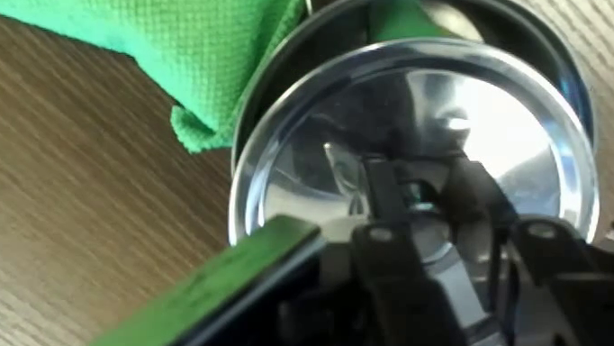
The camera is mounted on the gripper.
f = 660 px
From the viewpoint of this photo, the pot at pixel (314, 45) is 17.1 cm away.
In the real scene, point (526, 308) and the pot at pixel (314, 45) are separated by 8.6 cm, point to point.
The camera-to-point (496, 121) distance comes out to 17.2 cm.
